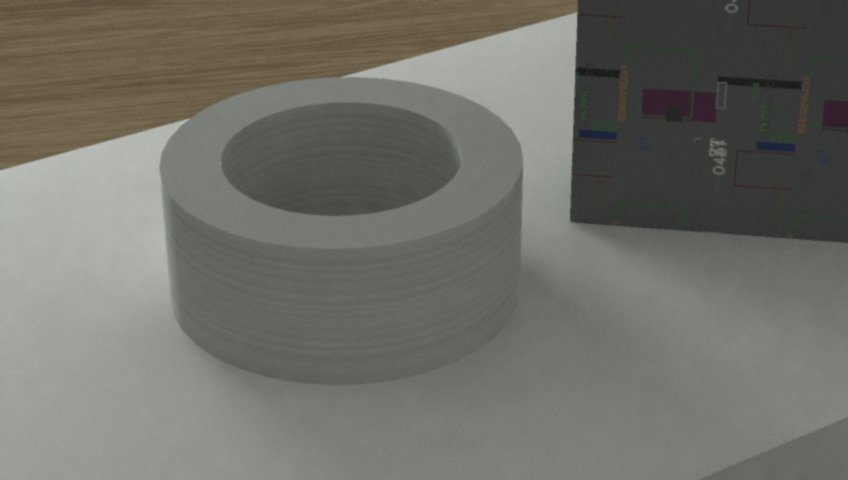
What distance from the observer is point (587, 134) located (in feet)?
2.197

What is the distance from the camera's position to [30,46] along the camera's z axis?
3.307m

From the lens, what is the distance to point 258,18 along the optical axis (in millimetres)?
3399

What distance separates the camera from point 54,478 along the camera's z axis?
56.5 cm

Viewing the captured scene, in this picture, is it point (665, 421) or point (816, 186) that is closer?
point (665, 421)

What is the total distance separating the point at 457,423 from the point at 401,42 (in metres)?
2.752

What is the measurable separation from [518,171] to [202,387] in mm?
118

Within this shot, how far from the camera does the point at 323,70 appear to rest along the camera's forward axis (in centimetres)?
322.1

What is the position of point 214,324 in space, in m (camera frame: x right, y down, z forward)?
(-0.064, 0.026, 0.611)

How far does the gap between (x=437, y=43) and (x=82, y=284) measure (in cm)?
267.7

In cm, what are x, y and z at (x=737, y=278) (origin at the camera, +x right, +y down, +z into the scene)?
(10.3, 1.3, 65.6)

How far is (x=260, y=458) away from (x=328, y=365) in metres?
0.042

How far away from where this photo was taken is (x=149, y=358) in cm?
61.8

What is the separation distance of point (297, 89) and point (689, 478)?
0.198 metres

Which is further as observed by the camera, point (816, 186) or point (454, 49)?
point (454, 49)

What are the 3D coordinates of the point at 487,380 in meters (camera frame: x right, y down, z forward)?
(0.019, 0.043, 0.606)

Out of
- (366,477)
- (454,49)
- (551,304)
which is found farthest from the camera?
(454,49)

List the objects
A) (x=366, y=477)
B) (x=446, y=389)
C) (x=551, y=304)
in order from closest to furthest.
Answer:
1. (x=366, y=477)
2. (x=446, y=389)
3. (x=551, y=304)

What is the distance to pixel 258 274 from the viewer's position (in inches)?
23.24

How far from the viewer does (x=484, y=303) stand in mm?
615

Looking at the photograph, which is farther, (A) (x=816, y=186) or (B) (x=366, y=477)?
(A) (x=816, y=186)

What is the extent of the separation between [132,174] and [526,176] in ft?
0.466

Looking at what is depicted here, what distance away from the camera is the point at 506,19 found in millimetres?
3389
